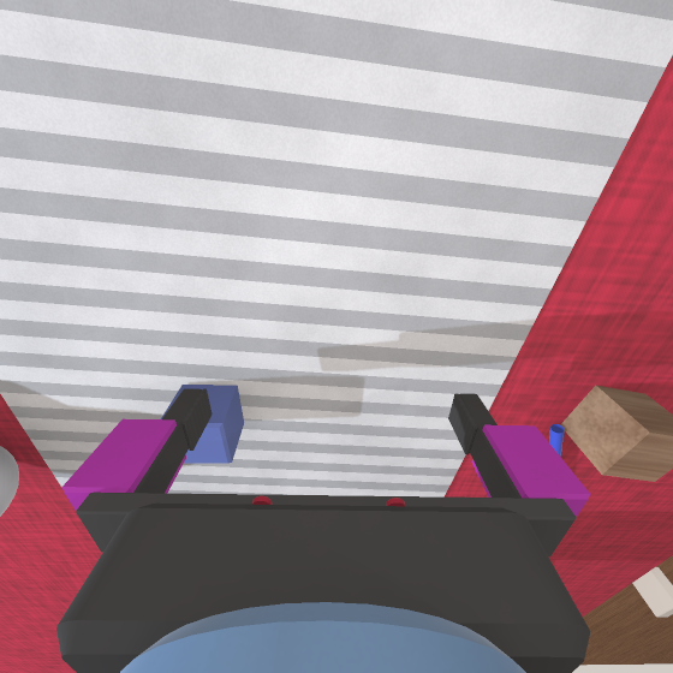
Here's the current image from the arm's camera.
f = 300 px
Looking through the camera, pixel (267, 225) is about eleven centimetres away.
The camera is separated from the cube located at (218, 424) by thirteen centimetres.
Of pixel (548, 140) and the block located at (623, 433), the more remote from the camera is the block located at (623, 433).
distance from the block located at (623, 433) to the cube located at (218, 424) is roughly nineteen centimetres
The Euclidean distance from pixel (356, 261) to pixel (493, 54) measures seven centimetres.
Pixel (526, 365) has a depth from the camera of fifteen centimetres.
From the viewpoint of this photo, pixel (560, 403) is seventeen centimetres away.
